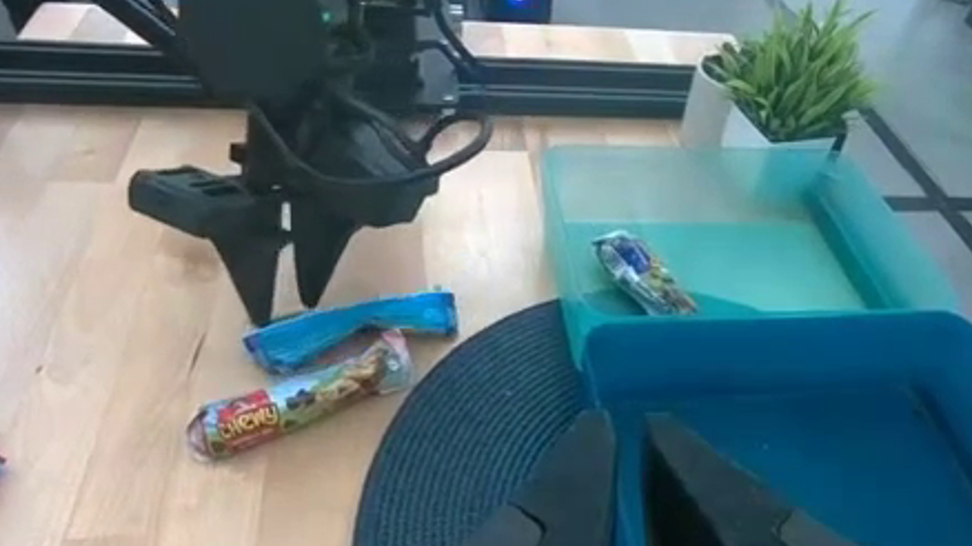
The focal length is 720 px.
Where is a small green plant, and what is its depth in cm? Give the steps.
Pixel: (795, 83)
Opposite edges: (776, 19), (836, 131)
Size in the image = √((836 − 776)² + (131 − 19)²) = 127 px
Real size ≈ 10.2 cm
Distance from the camera = focal length × real size / size in the image = 720 × 10.2 / 127 = 57.8 cm
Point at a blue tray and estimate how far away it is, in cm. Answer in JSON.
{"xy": [864, 405], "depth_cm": 49.7}
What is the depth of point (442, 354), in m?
0.485
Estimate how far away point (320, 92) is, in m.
0.377
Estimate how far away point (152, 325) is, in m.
0.473
